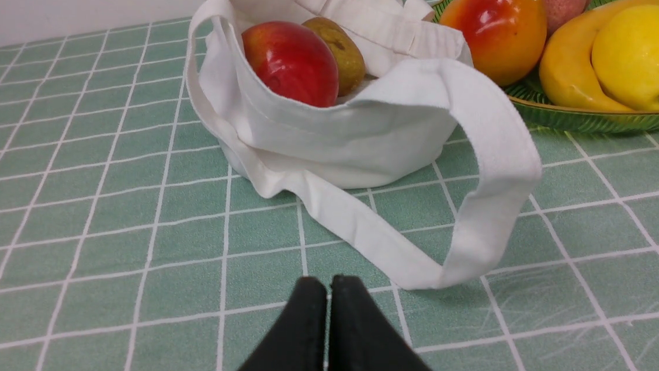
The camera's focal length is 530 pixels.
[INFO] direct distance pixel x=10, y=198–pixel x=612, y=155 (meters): 0.431
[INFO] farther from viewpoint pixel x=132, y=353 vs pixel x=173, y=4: pixel x=173, y=4
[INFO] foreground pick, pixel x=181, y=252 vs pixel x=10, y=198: pixel x=181, y=252
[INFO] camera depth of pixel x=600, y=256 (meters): 0.303
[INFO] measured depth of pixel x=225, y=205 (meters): 0.361
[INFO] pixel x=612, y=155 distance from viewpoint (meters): 0.367
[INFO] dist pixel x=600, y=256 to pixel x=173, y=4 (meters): 0.494
